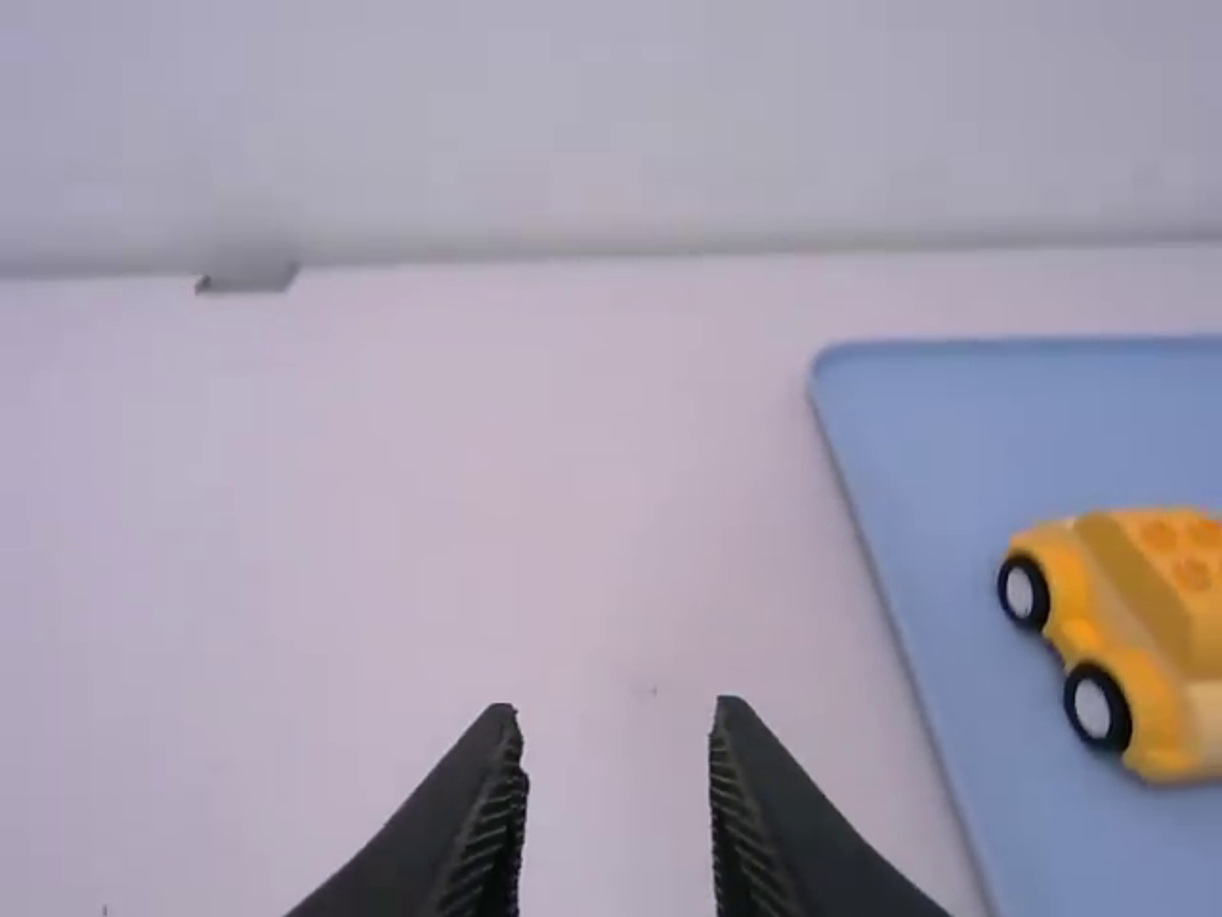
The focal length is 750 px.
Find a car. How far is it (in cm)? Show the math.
Position in the image: (1144, 631)
Opposite edges: (1110, 511), (1110, 749)
Span in the image = 749 - 511 = 238 px
Physical span ≈ 7.8 cm
Distance = focal length · physical span / span in the image = 750 · 7.8 / 238 = 24.6 cm
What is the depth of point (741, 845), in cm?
8.4
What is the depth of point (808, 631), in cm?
28.7
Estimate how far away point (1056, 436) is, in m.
0.372
